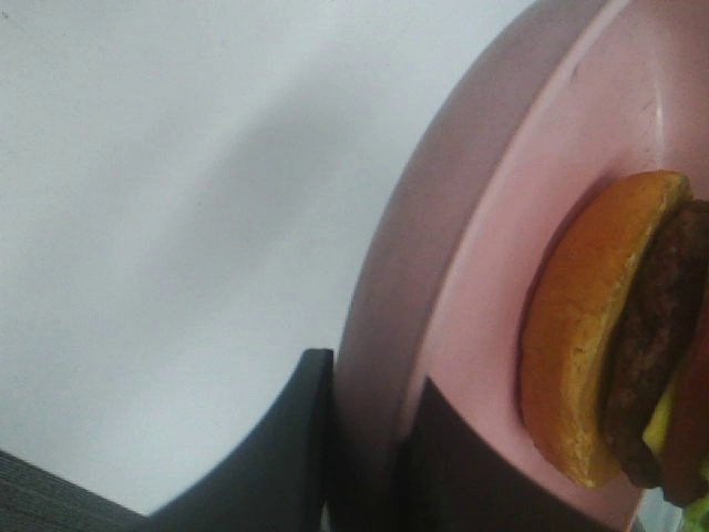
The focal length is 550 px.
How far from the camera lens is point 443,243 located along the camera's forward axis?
3.04 inches

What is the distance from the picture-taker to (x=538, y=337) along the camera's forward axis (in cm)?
15.8

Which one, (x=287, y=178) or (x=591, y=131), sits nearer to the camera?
(x=591, y=131)

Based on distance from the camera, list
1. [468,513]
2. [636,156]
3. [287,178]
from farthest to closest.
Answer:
[287,178]
[636,156]
[468,513]

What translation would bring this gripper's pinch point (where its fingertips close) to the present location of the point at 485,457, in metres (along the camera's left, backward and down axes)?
(-0.018, 0.044, -0.002)

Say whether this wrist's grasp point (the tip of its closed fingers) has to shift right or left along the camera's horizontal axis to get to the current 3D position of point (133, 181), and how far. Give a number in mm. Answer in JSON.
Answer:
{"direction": "left", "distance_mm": 110}

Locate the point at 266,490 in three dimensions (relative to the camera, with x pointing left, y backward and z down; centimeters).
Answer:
(1.1, -6.8, 3.0)

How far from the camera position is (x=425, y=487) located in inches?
2.71

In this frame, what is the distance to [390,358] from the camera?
0.270 feet

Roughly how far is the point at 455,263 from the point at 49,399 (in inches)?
10.21

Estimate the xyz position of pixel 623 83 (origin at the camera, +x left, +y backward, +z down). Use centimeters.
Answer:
(-6.9, -14.4, -4.1)

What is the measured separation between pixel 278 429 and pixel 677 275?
0.111 metres

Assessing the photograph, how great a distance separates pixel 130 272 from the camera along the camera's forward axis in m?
0.284

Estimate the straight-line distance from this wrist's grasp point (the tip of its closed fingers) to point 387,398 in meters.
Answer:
0.039

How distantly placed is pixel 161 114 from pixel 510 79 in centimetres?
23.2

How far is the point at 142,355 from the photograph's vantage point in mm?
297

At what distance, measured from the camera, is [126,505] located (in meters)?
0.308

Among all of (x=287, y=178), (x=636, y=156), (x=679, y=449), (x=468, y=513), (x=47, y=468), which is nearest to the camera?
(x=468, y=513)

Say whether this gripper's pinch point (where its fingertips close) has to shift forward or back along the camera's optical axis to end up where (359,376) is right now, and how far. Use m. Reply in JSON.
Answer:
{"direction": "back", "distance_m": 0.033}

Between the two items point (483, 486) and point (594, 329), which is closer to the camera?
point (483, 486)

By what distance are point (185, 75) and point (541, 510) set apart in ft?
0.893

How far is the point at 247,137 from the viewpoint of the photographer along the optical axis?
31.8cm

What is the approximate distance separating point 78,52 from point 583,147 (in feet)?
0.711

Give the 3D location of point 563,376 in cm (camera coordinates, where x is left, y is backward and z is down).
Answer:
(-5.6, -15.1, 3.6)

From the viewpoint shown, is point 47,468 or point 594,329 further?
point 47,468

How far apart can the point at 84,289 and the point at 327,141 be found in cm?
17.1

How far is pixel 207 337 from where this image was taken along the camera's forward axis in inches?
12.78
